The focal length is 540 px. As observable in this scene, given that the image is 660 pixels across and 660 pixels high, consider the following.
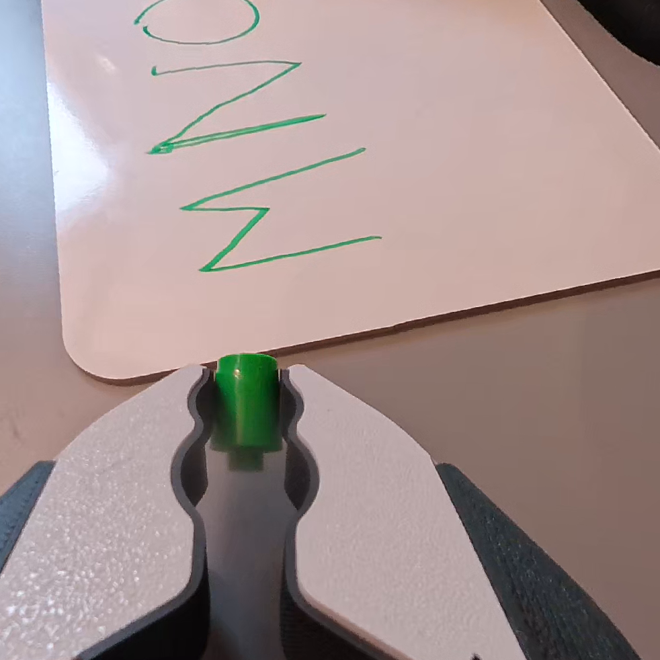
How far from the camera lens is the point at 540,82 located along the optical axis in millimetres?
263

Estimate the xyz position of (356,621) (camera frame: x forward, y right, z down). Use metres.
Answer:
(0.065, 0.003, 0.037)

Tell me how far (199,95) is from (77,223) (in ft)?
0.275

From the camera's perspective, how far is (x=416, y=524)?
0.270 ft

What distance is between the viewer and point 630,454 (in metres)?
0.169

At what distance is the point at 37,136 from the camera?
0.227 meters

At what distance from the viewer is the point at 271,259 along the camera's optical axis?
0.198 meters

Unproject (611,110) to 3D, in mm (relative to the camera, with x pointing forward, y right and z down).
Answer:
(255, 109, -84)

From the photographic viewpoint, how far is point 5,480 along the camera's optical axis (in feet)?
0.473

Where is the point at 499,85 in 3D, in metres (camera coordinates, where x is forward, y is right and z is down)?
(0.260, 0.067, -0.099)

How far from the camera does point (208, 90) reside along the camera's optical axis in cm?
24.8

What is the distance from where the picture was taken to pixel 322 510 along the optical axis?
83 mm

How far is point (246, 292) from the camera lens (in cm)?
18.9
